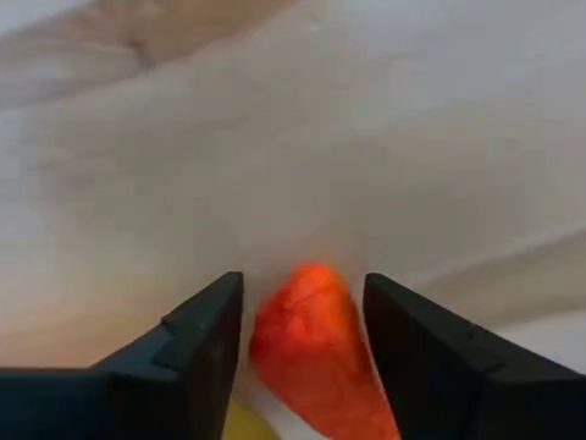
[INFO] depth reading for the red chilli at (307, 355): 9.7 centimetres.
[INFO] more distant: the spot at pixel (275, 23) or the spot at pixel (291, 278): The spot at pixel (291, 278).
[INFO] the spot at pixel (297, 99) range from camera: 9.0 centimetres.
